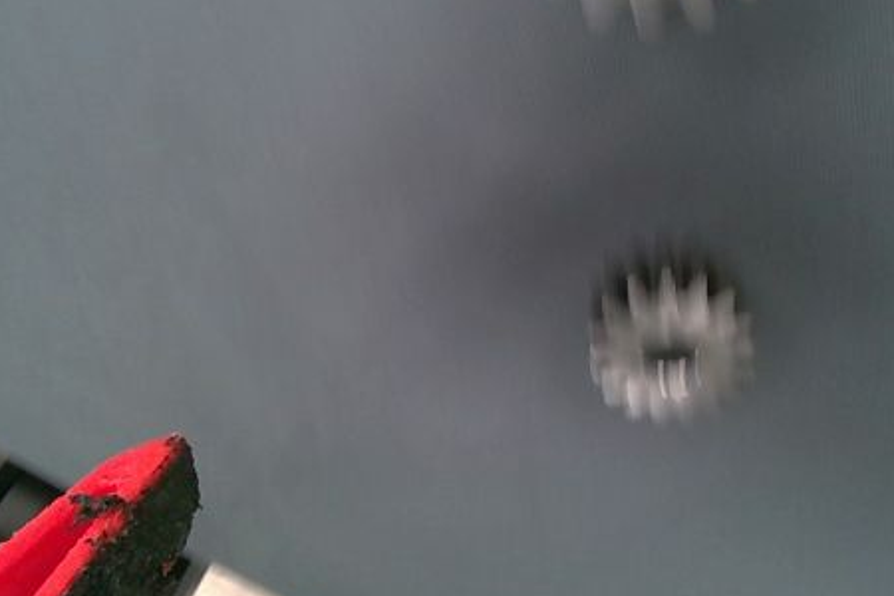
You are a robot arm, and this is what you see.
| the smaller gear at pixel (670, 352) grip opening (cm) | 4.4 |
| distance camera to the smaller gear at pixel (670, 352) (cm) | 20.2 |
